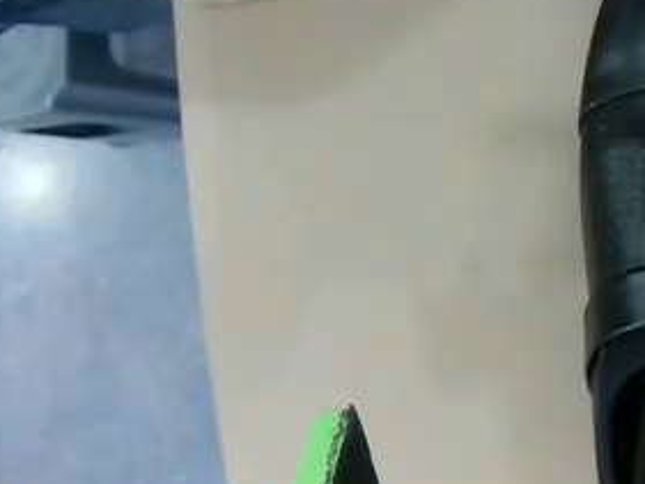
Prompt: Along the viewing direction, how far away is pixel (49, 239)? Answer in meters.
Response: 1.629m

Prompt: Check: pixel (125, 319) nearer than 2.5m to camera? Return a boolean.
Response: true

